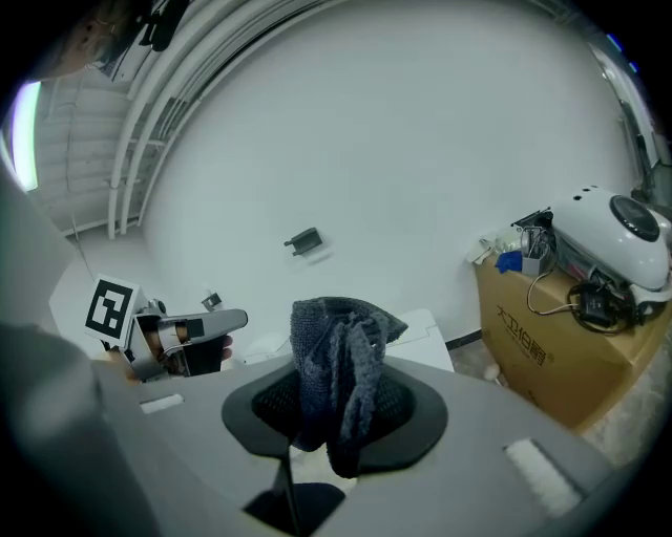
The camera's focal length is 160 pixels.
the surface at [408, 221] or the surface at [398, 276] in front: the surface at [408, 221]
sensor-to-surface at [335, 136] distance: 659 mm
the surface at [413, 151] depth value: 604 mm
